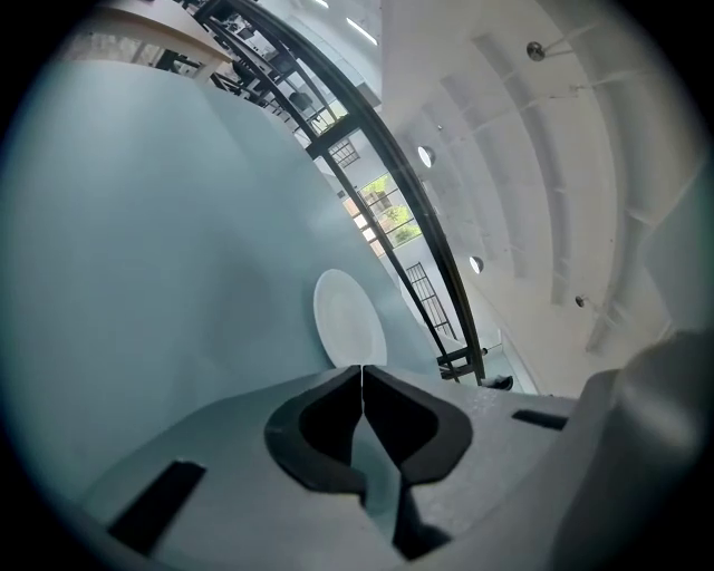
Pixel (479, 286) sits 502.8 cm from the camera.
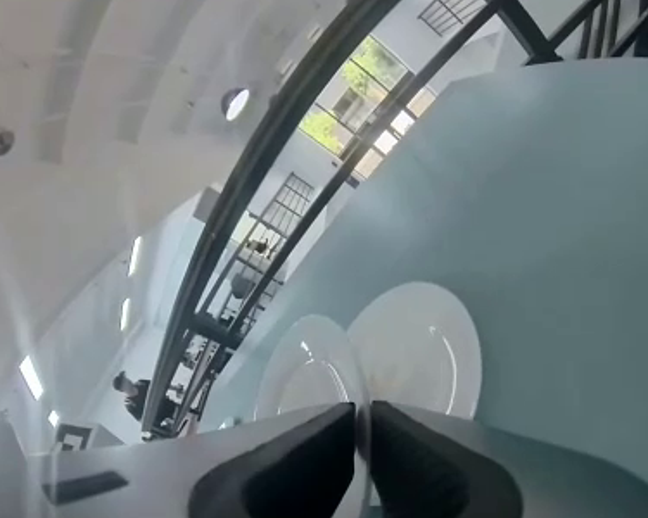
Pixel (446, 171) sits 26.8 cm from the camera.
